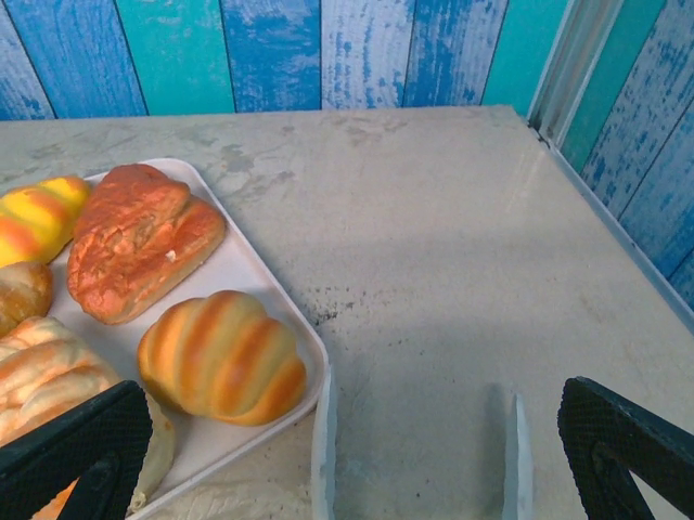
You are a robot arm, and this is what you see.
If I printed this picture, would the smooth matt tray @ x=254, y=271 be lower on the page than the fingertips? No.
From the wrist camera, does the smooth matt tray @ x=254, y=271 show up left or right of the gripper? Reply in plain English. In the photo, the smooth matt tray @ x=254, y=271 is found to the left of the gripper.
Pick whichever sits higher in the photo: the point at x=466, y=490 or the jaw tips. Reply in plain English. In the photo, the jaw tips appear higher than the point at x=466, y=490.
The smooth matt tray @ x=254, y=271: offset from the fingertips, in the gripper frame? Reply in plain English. The fingertips will meet the smooth matt tray @ x=254, y=271 after a gripper-frame move of 0.069 m left, 0.074 m down and 0.189 m forward.
